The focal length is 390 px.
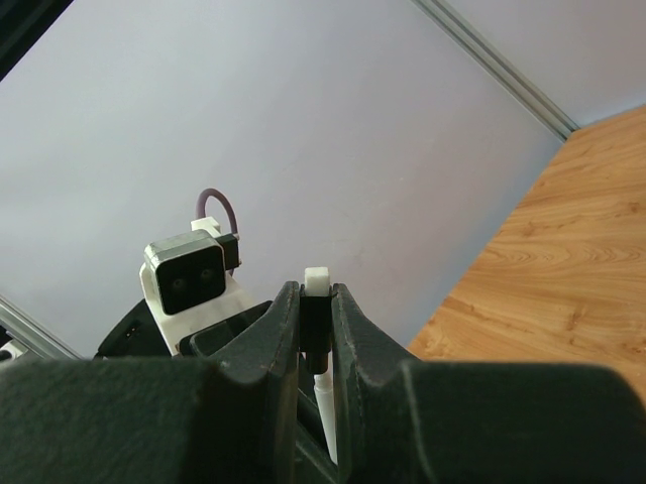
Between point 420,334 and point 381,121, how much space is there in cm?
44.0

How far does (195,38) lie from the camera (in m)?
0.77

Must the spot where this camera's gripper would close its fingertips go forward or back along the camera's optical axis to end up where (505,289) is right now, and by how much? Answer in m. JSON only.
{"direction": "forward", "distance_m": 0.471}

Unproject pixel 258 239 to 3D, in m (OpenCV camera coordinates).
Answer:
(-0.124, 0.000, 0.795)

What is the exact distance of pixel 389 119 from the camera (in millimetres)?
823

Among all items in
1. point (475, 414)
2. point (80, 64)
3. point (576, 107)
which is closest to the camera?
point (475, 414)

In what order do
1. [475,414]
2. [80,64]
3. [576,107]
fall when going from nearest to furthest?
[475,414], [80,64], [576,107]

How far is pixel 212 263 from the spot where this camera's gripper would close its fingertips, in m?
0.11

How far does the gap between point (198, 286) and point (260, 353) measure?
0.17m

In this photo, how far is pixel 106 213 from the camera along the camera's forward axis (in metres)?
0.76

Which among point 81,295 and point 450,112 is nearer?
point 81,295

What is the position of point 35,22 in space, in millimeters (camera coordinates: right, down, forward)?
(-573, -437, 784)

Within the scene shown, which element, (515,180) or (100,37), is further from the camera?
(515,180)

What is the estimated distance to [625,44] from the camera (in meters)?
0.63

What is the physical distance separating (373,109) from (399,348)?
795 millimetres

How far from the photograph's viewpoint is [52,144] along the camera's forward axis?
74.3 cm

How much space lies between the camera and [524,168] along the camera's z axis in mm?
859

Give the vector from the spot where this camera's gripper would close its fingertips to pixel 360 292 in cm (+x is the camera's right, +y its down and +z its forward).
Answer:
(9.0, 9.1, 66.3)

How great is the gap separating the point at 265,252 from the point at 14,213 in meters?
0.48

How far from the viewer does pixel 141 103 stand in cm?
76.2

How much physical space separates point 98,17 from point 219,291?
30.23 inches

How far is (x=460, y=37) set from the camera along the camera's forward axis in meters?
0.83

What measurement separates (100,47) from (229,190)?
0.37 metres

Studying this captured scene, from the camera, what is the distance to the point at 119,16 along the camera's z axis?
2.472 feet

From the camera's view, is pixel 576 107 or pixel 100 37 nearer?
pixel 100 37

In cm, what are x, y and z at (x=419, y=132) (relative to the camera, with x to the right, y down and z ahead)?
(21.0, -22.7, 83.1)

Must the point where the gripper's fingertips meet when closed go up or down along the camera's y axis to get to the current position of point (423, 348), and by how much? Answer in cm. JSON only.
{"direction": "down", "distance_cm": 17.8}
